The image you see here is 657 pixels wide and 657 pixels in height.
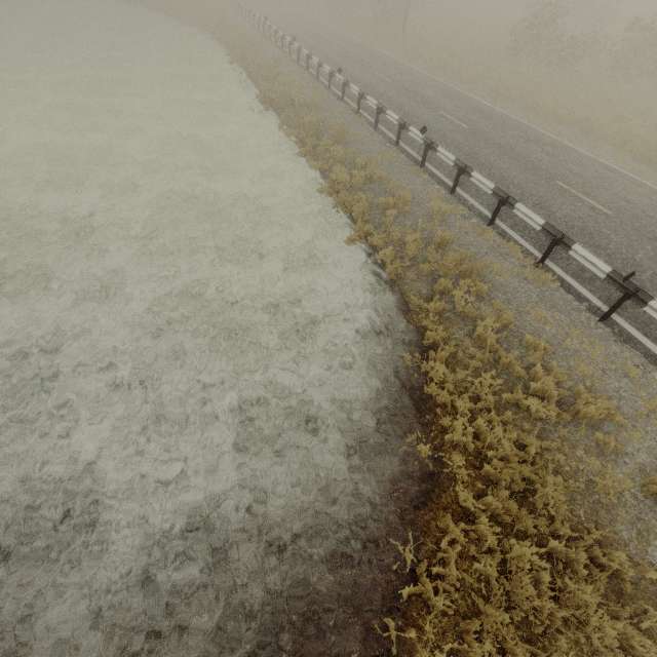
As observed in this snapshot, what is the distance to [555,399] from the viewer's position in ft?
18.8

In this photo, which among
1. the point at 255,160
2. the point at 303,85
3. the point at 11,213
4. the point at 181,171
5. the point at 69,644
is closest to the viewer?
the point at 69,644

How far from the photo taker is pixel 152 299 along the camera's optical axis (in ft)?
26.3

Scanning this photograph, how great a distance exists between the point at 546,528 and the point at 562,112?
19937 mm

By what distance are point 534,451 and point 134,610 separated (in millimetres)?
6099

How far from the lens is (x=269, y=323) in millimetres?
7617

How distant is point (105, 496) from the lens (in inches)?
200

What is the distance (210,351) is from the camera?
7.04 m

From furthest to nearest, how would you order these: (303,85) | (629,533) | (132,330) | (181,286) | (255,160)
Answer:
(303,85), (255,160), (181,286), (132,330), (629,533)

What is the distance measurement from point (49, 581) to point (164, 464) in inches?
72.5

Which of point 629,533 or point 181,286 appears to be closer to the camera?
point 629,533

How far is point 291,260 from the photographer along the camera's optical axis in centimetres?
926

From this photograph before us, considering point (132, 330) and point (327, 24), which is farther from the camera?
point (327, 24)

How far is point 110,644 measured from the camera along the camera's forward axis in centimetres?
400

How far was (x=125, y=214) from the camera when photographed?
10484mm

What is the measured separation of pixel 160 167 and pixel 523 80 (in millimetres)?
21175

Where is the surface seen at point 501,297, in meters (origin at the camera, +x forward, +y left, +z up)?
(7.91, -4.17, 0.75)

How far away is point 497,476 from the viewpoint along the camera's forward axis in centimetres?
522

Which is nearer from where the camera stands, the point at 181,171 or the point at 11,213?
the point at 11,213

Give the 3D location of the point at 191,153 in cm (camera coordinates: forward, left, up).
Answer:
(1366, 570, 728)

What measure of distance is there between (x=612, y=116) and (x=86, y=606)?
25.8m

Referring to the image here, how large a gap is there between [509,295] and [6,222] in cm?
1443
